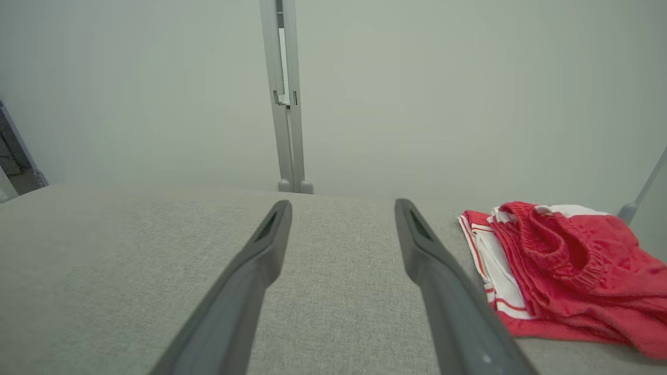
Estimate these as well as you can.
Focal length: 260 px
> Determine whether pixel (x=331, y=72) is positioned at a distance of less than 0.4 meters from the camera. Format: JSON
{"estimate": false}
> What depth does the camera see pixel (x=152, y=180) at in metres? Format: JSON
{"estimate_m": 0.871}
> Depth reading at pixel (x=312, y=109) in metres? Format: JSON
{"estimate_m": 0.696}
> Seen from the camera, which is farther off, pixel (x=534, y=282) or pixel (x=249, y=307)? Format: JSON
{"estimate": "pixel (x=534, y=282)"}
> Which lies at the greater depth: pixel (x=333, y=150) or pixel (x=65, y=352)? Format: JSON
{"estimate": "pixel (x=333, y=150)"}
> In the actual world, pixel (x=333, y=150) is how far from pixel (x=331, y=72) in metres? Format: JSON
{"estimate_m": 0.208}
